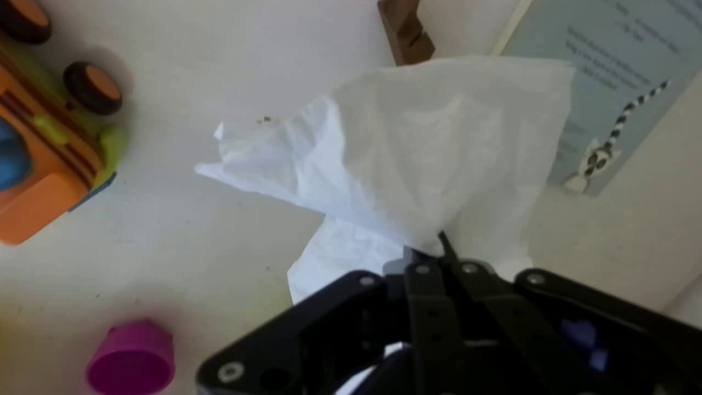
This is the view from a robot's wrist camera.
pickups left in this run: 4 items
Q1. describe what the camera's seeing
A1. A black gripper is at a crumpled white napkin or tissue on a pale surface, with an orange toy vehicle, a magenta cup, a brown wooden piece and a blue-grey printed page or book around it.

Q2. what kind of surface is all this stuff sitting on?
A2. It's a plain, pale off-white surface with a few small specks and crumbs on it.

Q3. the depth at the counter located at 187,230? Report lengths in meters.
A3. 0.286

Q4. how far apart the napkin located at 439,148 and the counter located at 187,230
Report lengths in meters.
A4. 0.209

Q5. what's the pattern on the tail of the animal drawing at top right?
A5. It has black and white stripes.

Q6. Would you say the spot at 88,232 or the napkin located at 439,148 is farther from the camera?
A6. spot at 88,232

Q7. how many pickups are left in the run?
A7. There are 4 items left to pick up.

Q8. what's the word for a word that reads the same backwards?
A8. A palindrome.

